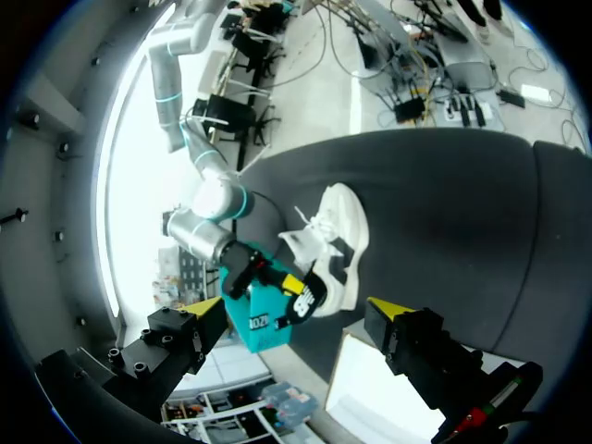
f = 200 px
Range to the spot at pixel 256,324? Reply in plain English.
The camera is 21.0 inches from the spot at pixel 256,324.
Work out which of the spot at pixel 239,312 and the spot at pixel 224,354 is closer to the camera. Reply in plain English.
The spot at pixel 239,312 is closer to the camera.
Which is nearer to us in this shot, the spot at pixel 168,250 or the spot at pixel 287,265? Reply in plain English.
Going with the spot at pixel 287,265.
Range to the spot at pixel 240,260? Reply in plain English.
Maybe 14.9 inches.
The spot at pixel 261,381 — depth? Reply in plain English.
Its depth is about 92.9 inches.
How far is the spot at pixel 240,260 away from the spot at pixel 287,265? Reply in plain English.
roughly 11.4 inches
